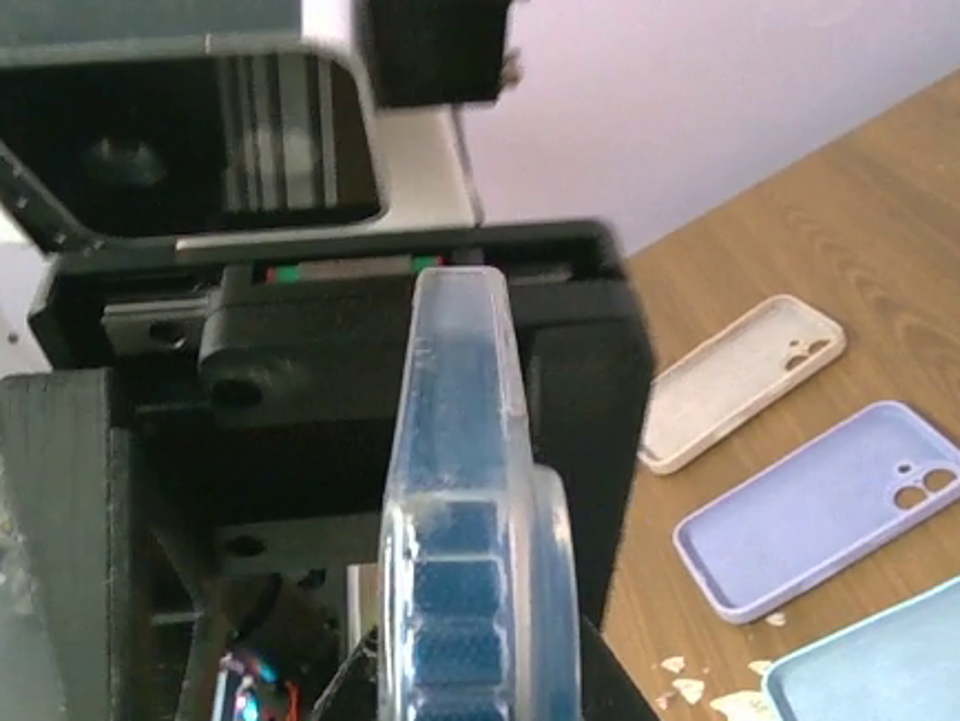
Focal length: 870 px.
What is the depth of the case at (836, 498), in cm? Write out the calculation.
Real size ≈ 15.1 cm
Edge pixels: (700, 580), (941, 436)
Size in pixels = √((941 − 700)² + (580 − 436)²) = 281 px
Depth = focal length × real size ÷ size in pixels = 870 × 15.1 ÷ 281 = 46.8 cm
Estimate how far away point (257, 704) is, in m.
0.575
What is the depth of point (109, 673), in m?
0.112
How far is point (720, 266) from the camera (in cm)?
67.6
